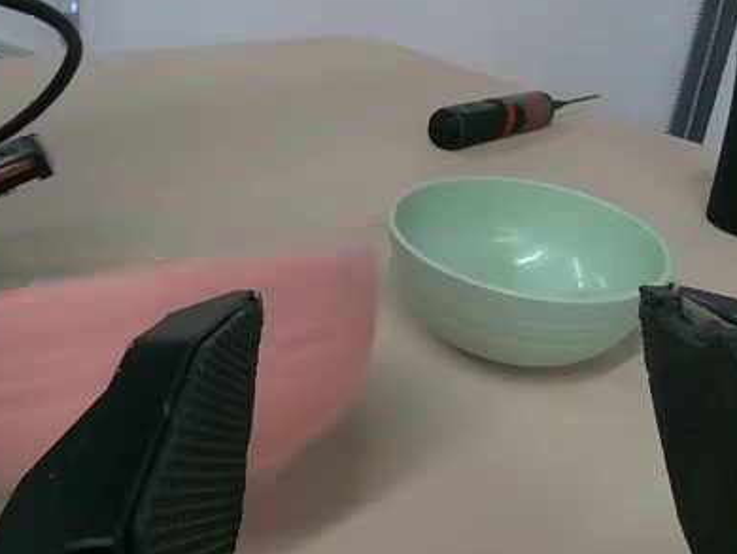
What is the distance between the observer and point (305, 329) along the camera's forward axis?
0.20 m

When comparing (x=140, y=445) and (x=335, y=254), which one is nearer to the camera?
(x=140, y=445)

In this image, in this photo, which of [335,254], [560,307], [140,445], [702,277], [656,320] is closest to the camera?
[140,445]

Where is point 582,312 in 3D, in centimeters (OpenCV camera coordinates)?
(8.2, 1.4, 28.4)

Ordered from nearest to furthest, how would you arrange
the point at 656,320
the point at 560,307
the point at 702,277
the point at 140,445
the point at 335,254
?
the point at 140,445, the point at 656,320, the point at 335,254, the point at 560,307, the point at 702,277

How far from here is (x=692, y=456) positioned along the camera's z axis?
83mm

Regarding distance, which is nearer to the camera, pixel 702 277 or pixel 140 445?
pixel 140 445

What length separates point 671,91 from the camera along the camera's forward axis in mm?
841

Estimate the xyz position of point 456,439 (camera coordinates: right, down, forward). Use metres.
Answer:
(0.033, 0.061, 0.285)

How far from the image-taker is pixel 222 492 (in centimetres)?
8.2

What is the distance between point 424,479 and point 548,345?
0.08m

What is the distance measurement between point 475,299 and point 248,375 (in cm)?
20.0

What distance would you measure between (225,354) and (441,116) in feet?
1.66

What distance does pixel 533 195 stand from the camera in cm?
38.6

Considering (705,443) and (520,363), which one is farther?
(520,363)

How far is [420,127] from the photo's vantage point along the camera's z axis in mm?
627

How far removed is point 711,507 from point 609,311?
218mm

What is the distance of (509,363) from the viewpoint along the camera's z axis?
1.013ft

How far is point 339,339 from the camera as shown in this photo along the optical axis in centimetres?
21.0

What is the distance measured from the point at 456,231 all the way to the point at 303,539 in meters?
0.19

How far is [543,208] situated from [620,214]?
0.133 ft

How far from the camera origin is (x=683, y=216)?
19.92 inches

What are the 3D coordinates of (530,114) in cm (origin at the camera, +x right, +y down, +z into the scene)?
(14.2, -14.2, 64.2)
